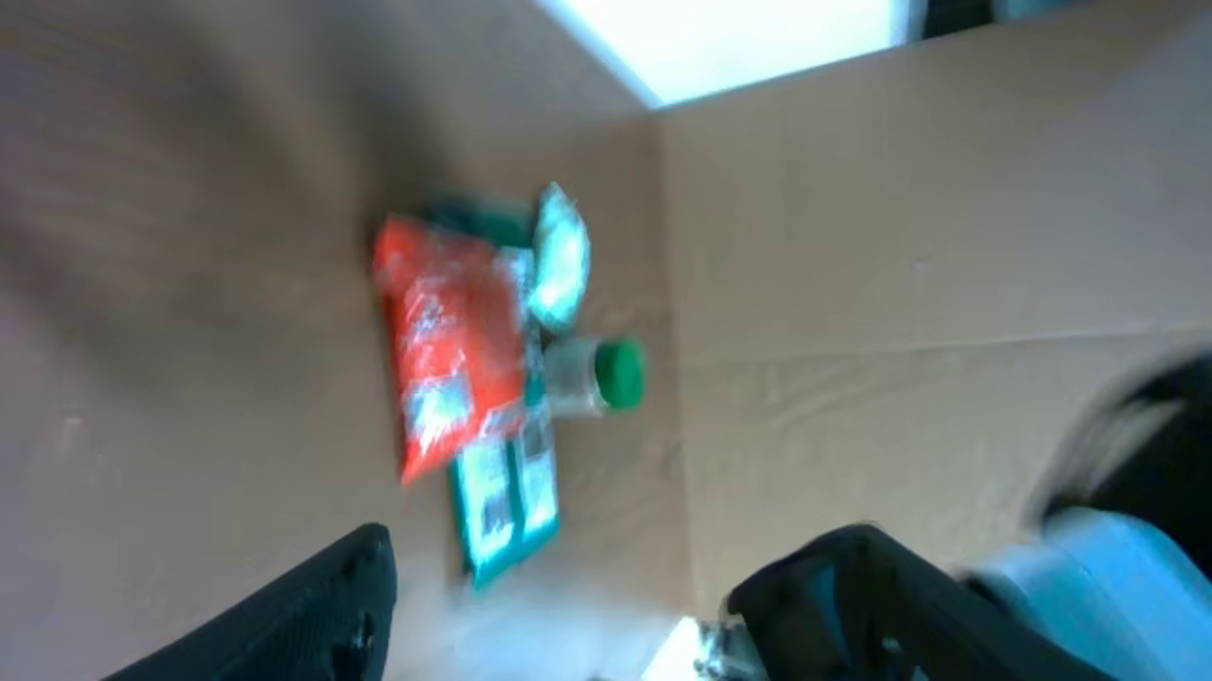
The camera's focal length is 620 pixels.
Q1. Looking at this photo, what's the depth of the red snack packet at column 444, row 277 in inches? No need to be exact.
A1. Seen from the camera, the red snack packet at column 444, row 277 lies at a depth of 16 inches.

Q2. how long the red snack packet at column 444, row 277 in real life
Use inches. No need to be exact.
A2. From one end to the other, the red snack packet at column 444, row 277 is roughly 6 inches.

